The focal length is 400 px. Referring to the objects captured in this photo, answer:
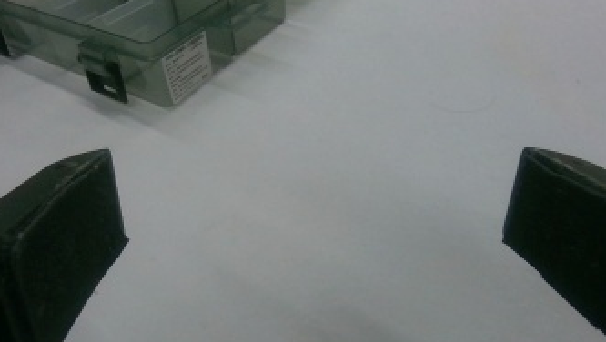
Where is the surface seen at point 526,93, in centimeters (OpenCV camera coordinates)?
(12.4, -4.3, 22.5)

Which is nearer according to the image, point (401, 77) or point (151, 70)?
point (151, 70)

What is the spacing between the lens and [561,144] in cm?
19.6

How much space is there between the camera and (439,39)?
0.27 m

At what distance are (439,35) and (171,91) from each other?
0.18 meters

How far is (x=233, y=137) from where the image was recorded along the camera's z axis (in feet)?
0.68

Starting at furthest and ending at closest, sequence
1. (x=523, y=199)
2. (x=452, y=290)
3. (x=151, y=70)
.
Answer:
(x=151, y=70) → (x=452, y=290) → (x=523, y=199)

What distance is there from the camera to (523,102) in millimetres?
219

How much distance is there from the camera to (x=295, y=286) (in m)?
0.15

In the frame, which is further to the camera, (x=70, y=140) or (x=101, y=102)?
(x=101, y=102)

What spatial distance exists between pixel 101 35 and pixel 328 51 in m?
0.14

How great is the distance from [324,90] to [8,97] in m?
0.20

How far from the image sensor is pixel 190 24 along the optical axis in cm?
20.6

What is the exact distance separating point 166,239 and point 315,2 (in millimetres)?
233

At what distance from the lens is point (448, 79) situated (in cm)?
23.7

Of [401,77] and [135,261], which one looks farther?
[401,77]

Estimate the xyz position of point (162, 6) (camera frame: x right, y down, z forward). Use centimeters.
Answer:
(-8.8, -10.4, 24.4)

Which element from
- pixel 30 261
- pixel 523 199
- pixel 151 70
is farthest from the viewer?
pixel 151 70

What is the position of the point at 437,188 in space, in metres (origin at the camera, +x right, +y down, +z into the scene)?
(0.060, 0.008, 0.179)

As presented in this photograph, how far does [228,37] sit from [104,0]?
0.09 metres

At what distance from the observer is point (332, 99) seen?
226 millimetres

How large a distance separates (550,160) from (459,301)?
79 mm

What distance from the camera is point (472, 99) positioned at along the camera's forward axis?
0.22 metres
